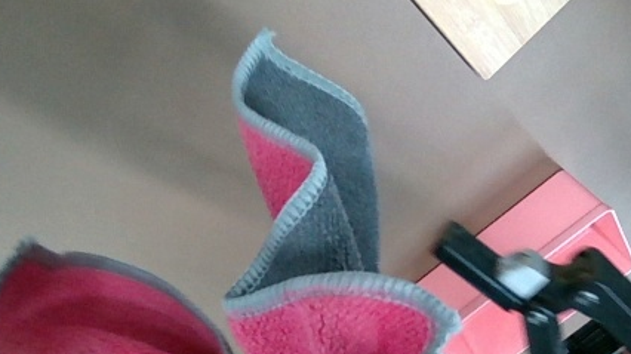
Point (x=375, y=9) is 0.0 centimetres above the work surface.
